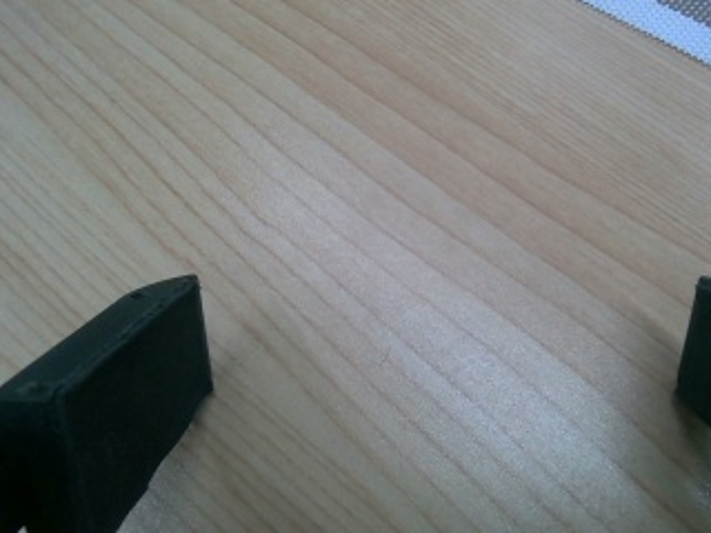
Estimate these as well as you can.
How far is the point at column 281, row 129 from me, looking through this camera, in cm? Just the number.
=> 12.8
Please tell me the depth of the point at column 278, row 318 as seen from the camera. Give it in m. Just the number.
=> 0.107
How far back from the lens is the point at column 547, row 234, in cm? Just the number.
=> 10.9
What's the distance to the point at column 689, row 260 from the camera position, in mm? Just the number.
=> 103
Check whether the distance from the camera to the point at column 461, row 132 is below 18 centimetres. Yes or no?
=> yes
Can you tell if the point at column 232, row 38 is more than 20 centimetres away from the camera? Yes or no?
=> no
